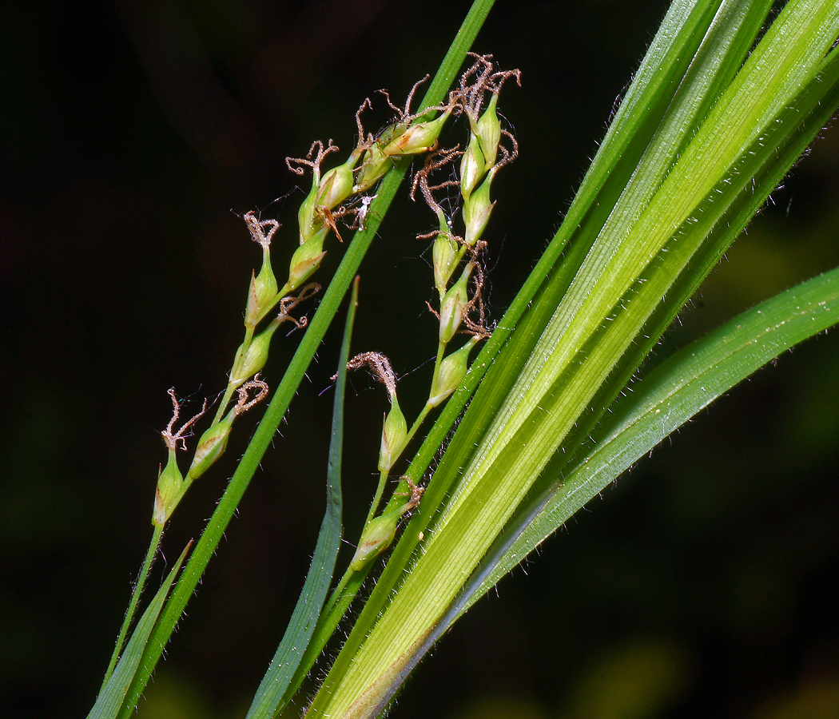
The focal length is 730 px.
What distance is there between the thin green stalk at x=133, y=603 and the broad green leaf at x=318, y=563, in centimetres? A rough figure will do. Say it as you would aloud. one centimetre
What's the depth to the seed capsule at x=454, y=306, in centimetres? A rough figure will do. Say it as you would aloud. four centimetres
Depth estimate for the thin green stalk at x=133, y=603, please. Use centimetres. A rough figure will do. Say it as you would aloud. four centimetres
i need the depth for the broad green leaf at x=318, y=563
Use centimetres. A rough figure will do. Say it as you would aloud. four centimetres
